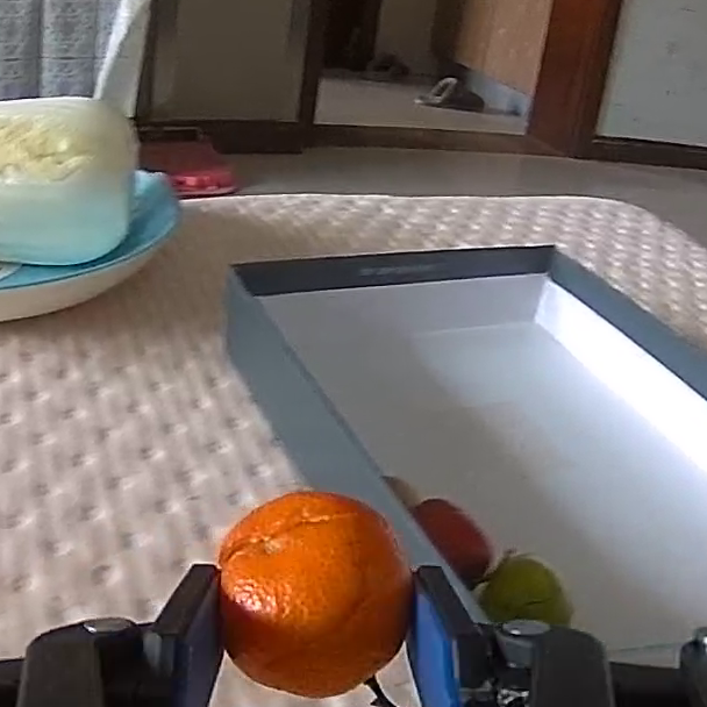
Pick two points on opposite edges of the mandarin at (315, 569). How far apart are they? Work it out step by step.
Physical span ≈ 3.7 cm
Endpoints: (309, 491), (325, 695)
Apparent span = √((325 - 309)² + (695 - 491)²) = 205 px
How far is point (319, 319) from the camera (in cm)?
39.5
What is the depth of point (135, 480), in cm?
30.3
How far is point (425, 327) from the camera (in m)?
0.421
